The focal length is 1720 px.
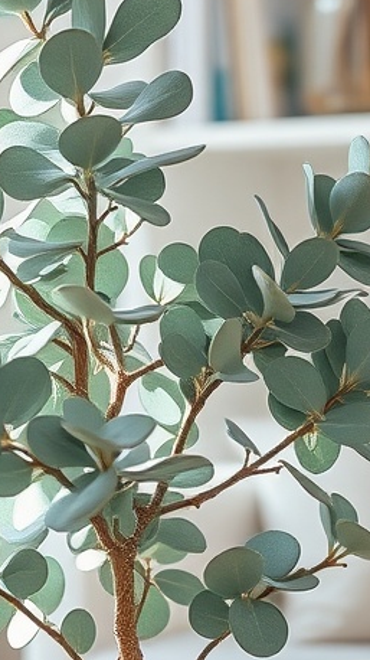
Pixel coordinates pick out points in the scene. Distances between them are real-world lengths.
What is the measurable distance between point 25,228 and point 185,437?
0.43ft

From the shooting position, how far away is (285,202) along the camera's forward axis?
10.7 ft

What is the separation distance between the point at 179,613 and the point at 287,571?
1.60 meters

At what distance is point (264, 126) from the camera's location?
2882 millimetres

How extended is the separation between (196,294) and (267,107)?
7.10ft

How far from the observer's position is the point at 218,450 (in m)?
2.65

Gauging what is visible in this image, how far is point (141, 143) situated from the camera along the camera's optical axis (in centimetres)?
298

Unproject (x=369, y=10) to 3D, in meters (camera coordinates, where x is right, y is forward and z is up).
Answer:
(0.31, 2.93, 0.53)

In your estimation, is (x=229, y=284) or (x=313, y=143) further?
(x=313, y=143)

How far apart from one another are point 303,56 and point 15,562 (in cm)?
246

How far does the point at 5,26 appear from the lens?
11.3 ft

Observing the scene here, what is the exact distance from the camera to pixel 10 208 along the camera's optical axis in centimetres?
343

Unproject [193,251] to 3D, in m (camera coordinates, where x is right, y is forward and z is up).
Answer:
(0.00, 0.84, 0.04)

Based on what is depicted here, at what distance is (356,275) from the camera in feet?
2.61

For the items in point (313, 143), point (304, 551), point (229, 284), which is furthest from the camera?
point (313, 143)

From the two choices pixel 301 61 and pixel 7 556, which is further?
pixel 301 61

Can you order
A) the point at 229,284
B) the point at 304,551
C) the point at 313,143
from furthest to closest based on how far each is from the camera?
the point at 313,143
the point at 304,551
the point at 229,284

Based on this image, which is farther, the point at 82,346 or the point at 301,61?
the point at 301,61

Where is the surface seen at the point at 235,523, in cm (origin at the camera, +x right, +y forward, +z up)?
(7, 248, -28)

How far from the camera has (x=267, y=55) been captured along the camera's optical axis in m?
3.00

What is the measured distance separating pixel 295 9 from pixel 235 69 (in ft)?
0.74

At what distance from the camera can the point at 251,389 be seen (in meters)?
3.07

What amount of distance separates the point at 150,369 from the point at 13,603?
14 centimetres
